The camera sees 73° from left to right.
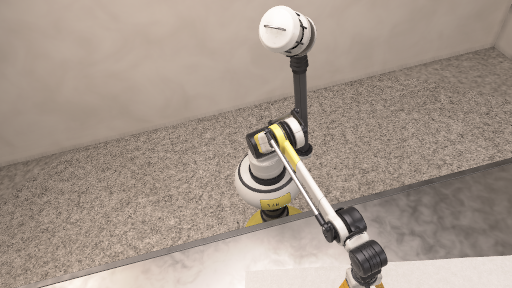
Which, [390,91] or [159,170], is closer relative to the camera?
[159,170]

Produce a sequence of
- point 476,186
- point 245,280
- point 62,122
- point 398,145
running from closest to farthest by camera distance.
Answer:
point 245,280 → point 476,186 → point 398,145 → point 62,122

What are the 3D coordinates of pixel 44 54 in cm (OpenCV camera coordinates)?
(-159.6, -67.6, 263.8)

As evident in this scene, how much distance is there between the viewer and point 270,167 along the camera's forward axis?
1.52 m

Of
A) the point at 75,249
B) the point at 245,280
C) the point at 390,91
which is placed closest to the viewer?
the point at 245,280

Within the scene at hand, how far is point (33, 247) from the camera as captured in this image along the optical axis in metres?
2.66

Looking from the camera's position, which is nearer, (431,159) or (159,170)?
(431,159)

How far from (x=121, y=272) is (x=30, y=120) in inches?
83.06

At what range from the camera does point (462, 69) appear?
3.38 metres

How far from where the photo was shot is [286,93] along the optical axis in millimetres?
3415

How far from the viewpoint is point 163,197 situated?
2.82 meters

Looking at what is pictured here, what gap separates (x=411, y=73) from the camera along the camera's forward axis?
3.44 meters

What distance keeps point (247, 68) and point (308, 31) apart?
6.643 feet

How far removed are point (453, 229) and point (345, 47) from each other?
2.08 meters

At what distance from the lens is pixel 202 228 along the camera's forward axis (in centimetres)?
257.9

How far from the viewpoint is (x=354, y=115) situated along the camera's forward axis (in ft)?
10.35

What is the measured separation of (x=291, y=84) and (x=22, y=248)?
102.95 inches

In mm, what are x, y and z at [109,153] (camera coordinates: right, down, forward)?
(-1357, 88, 3237)

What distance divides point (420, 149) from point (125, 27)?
8.143 feet

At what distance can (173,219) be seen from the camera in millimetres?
2664

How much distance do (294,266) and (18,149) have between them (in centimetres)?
294.1

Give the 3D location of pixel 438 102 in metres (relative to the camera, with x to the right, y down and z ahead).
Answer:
(1.632, -0.371, 3.125)

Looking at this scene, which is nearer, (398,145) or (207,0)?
(207,0)
